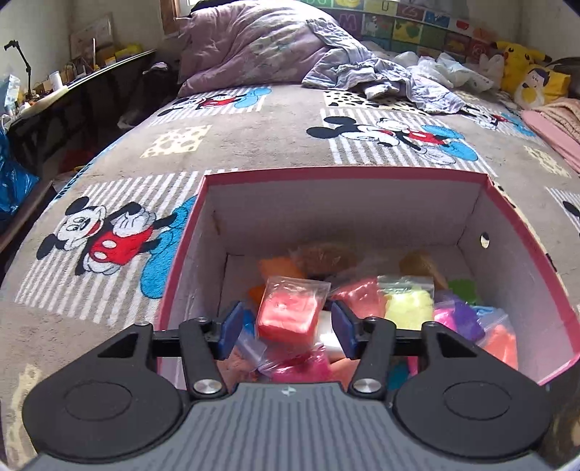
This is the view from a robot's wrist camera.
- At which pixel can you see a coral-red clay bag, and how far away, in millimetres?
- (288, 313), 176 mm
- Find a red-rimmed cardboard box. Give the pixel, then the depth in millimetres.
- (344, 174), 224 mm
